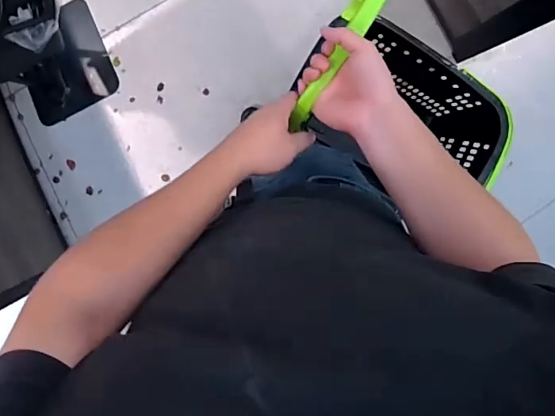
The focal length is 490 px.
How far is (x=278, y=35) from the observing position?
1.442m

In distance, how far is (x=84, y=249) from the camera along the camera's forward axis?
40.1cm

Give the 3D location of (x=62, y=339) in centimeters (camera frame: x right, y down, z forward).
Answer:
(-15.0, 10.0, 32.0)

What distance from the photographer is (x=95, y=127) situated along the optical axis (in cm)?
148.9

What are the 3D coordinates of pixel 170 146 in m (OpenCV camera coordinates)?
(-0.337, -0.191, 1.495)

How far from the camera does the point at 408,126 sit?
48.8 cm

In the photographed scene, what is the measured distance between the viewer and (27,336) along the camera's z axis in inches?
12.42

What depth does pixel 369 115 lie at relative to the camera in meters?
0.506

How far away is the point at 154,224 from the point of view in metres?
0.443

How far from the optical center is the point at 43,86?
1.444 meters

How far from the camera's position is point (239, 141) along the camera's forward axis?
0.534 meters
